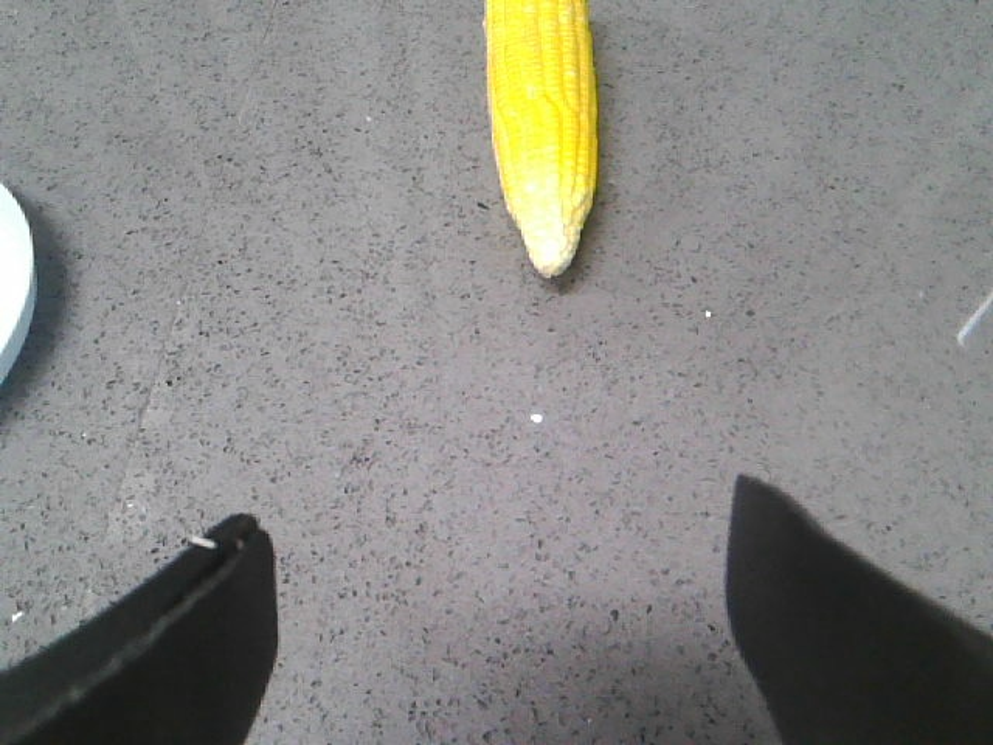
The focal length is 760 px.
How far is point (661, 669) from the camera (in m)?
0.243
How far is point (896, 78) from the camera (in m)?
0.401
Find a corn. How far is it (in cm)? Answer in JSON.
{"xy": [539, 42], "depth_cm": 34.2}
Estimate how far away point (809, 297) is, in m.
0.323
